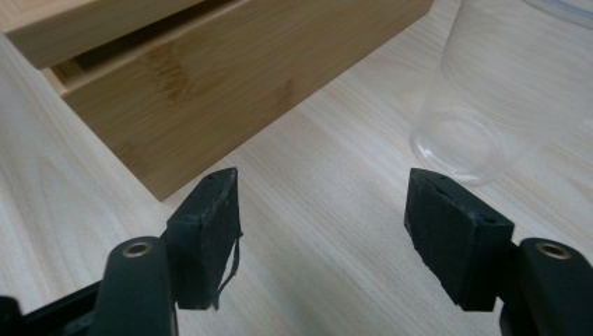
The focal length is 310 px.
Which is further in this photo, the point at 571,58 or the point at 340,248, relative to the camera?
the point at 340,248

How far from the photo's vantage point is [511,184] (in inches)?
6.07

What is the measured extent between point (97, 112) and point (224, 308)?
87 millimetres

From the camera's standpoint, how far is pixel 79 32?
79 mm

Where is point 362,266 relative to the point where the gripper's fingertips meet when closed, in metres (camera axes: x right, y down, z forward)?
(0.021, 0.037, 0.021)

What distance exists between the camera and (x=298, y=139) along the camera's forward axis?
0.168 meters

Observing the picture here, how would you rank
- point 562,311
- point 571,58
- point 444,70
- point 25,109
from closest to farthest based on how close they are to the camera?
point 562,311, point 571,58, point 444,70, point 25,109

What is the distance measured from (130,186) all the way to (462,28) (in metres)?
0.160

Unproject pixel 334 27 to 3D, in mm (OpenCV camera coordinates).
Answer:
(20, -72, 156)

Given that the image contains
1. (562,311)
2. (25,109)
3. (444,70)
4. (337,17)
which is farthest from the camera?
(25,109)

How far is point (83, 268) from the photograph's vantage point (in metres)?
0.132

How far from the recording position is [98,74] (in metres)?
0.089

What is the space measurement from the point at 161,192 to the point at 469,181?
0.494 ft

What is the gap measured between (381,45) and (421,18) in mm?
47

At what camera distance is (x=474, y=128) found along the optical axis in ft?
0.396

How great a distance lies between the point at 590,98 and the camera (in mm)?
89

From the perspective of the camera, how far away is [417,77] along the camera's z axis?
193mm

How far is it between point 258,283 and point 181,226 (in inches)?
2.87

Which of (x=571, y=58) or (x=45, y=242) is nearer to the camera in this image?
(x=571, y=58)

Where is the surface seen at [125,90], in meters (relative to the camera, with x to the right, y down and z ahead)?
(-0.055, -0.025, 0.098)

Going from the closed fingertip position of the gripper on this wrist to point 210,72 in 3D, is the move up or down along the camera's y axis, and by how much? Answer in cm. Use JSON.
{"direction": "up", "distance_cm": 4.4}

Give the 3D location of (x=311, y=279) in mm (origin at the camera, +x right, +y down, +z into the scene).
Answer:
(7, 48, 130)

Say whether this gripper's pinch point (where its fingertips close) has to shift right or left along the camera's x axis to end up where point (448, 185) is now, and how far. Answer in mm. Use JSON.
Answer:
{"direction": "right", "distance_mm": 32}

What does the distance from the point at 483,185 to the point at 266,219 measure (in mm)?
110

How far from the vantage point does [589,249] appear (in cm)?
13.6

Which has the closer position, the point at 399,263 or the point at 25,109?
the point at 399,263

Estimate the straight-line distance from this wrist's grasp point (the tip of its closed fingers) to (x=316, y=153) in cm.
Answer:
5.3
